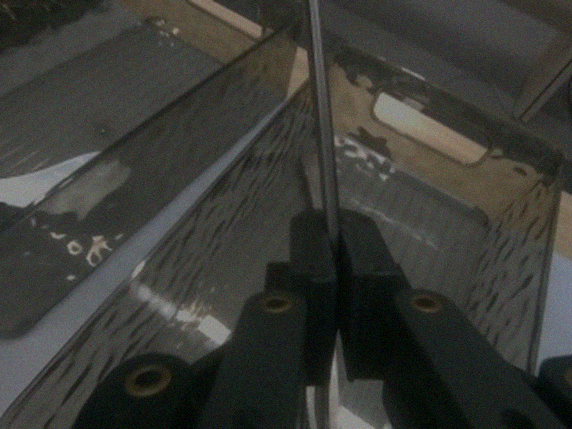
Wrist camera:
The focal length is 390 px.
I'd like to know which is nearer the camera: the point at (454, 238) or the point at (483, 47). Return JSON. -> {"result": "point at (454, 238)"}
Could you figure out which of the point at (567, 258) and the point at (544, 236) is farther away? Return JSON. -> {"result": "point at (567, 258)"}
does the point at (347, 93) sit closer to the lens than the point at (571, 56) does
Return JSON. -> {"result": true}
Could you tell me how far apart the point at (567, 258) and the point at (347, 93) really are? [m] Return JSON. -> {"result_m": 0.213}
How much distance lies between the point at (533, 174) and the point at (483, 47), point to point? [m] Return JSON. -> {"result_m": 1.707}
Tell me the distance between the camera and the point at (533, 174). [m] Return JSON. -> {"result_m": 0.246}
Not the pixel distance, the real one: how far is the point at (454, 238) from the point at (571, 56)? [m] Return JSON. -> {"result_m": 1.360}
